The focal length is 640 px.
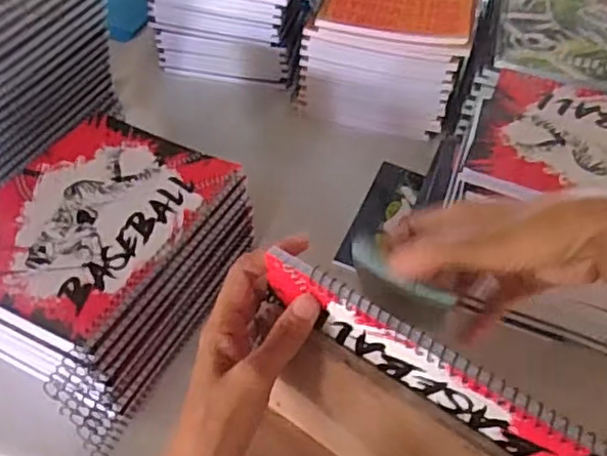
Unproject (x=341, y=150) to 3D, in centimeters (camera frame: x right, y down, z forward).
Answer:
(3.8, -8.0, 66.5)

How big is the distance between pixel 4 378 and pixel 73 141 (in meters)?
0.191

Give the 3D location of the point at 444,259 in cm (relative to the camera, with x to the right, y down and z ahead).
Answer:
(7.6, 1.7, 35.3)

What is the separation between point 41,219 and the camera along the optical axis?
1.505 ft

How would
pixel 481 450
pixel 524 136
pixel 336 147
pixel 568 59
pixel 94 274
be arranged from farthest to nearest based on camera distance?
pixel 336 147, pixel 568 59, pixel 524 136, pixel 94 274, pixel 481 450

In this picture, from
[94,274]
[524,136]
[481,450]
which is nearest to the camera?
[481,450]

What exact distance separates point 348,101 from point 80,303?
1.189ft

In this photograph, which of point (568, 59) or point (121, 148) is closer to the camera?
point (121, 148)

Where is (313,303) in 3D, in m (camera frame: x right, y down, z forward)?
(0.006, 0.043, 0.368)

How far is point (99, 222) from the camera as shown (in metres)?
0.462

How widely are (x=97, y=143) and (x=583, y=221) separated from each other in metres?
0.363

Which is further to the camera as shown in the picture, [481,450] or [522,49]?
[522,49]

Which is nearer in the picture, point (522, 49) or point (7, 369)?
point (7, 369)

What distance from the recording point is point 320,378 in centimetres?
39.4

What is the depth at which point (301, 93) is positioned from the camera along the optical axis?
67.7cm

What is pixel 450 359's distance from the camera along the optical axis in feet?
1.068

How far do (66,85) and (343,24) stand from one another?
0.273 meters

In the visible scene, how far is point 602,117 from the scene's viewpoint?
0.515m

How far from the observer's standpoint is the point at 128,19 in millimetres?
791

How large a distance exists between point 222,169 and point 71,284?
5.93 inches

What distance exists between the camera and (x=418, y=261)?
35.7 cm

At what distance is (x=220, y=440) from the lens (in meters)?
0.323

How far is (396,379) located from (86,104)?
455 millimetres
